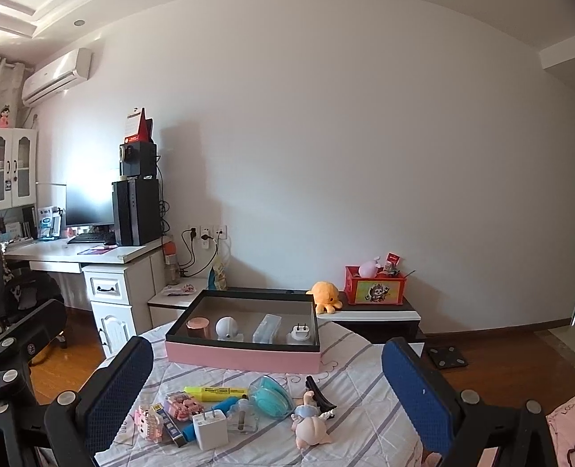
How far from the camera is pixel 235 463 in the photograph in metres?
0.236

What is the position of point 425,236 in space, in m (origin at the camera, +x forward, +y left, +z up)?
(1.602, -0.886, -0.003)

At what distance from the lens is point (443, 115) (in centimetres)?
149.6

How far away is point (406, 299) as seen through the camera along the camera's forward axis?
5.448 ft

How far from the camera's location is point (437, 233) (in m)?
1.596

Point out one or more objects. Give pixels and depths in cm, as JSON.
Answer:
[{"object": "low cabinet", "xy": [373, 313], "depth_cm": 134.1}, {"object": "white desk", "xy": [93, 260], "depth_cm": 112.6}, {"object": "white charger", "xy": [211, 429], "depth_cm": 25.7}, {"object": "pink box", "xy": [244, 356], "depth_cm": 43.1}, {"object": "yellow highlighter", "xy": [216, 392], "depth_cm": 35.5}, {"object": "teal bowl", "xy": [273, 400], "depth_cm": 32.6}]

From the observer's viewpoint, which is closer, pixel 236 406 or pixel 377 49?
pixel 236 406

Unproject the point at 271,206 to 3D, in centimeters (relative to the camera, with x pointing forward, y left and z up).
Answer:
(161.0, 9.2, 16.1)

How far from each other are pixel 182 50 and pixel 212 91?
44.2cm

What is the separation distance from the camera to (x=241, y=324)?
1.952 ft

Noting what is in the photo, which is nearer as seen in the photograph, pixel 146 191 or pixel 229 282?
pixel 146 191

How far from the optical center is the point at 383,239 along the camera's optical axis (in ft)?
5.297

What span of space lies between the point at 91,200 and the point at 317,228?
148.2cm

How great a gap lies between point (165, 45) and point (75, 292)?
2131 millimetres

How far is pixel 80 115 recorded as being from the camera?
155.7 cm

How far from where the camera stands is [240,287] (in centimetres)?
167.5

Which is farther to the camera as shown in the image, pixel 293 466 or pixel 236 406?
pixel 236 406

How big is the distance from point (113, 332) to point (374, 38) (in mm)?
2422
